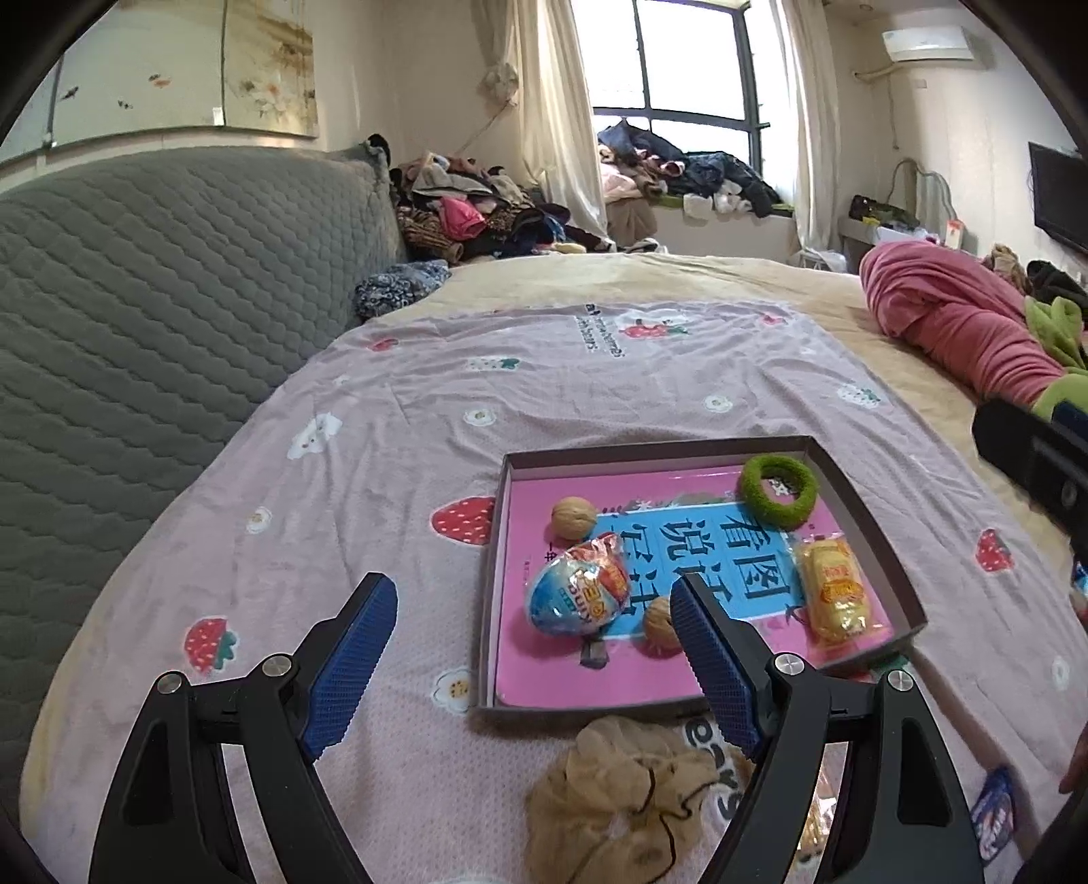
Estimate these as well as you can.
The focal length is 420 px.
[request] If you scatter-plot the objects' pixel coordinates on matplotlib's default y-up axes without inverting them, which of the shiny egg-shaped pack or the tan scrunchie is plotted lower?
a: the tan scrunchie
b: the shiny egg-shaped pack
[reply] b
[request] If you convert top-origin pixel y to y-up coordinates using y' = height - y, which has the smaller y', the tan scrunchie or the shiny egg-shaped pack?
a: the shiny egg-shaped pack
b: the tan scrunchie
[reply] b
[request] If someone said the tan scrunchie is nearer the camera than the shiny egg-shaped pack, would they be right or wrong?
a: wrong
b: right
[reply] b
